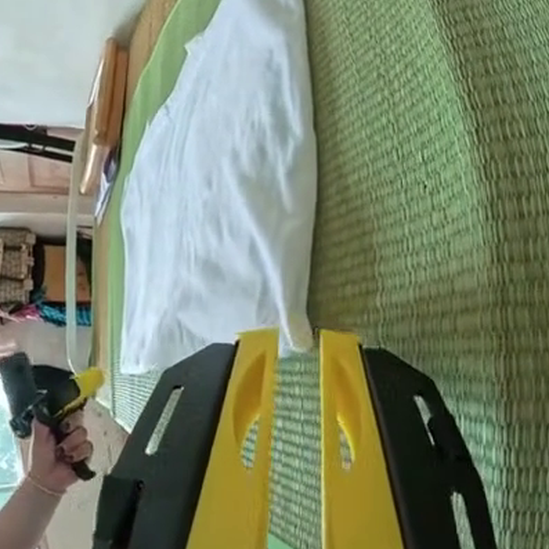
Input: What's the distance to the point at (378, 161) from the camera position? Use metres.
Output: Approx. 0.197 m
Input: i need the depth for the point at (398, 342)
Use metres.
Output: Approx. 0.173 m
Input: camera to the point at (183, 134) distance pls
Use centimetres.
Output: Approx. 48.1 cm
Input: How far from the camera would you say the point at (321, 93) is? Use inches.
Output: Approx. 9.7 in
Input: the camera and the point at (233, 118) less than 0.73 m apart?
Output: Yes
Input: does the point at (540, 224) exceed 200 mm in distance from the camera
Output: No
